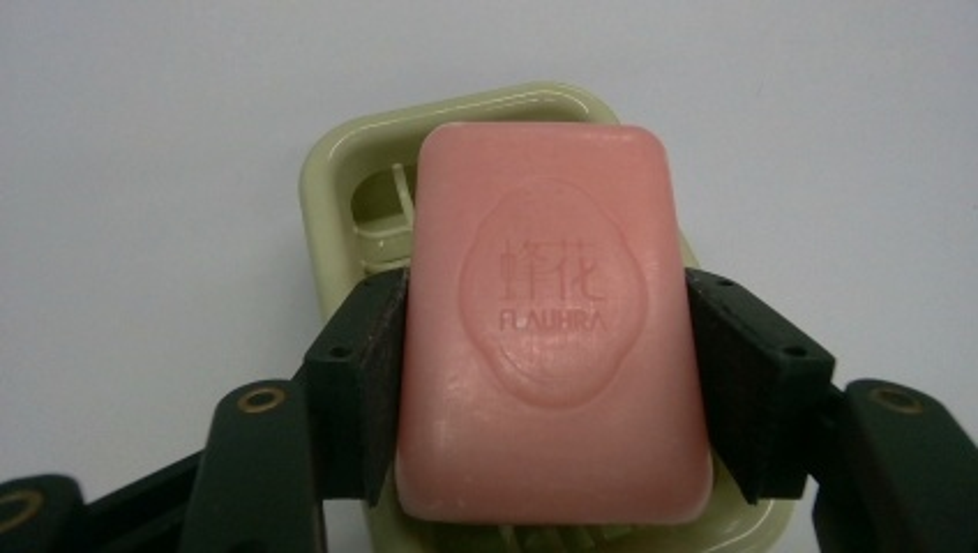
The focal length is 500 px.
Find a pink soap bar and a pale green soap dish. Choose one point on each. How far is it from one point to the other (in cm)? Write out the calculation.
Pink soap bar: at (552, 436), depth ≈ 7.6 cm
Pale green soap dish: at (360, 162), depth ≈ 12.9 cm
Gap across the image ≈ 6.8 cm
Depth gap = 12.9 - 7.6 = 5.3 cm
Total distance = √(gap across the image² + depth gap²) = √(6.8² + 5.3²) = 8.6 cm
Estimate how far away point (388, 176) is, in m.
0.136
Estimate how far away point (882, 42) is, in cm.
19.7
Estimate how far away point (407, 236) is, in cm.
13.4
